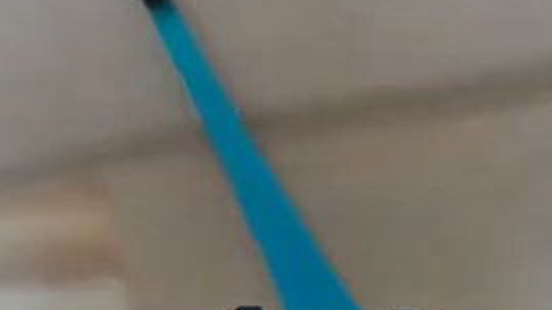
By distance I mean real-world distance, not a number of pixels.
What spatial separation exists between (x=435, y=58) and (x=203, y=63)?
1.49 inches

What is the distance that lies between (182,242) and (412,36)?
0.053 metres

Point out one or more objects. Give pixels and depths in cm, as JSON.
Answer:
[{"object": "teal-handled utensil", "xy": [224, 114], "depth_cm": 11.5}]

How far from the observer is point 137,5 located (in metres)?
0.113

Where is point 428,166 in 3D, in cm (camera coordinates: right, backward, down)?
(2.6, -11.4, 0.2)

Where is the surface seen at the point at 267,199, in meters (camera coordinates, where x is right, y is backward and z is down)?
(-0.002, -0.117, 0.008)

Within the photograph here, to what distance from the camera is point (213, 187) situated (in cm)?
11.7

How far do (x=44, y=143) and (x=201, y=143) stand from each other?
0.092 ft

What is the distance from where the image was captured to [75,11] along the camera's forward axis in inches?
4.48

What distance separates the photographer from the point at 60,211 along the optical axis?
4.71 inches

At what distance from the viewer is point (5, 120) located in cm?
11.8

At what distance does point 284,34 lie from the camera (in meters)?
0.112

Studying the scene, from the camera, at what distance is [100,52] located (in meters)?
0.115

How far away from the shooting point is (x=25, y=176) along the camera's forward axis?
11.9 centimetres

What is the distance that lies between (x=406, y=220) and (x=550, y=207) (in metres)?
0.024
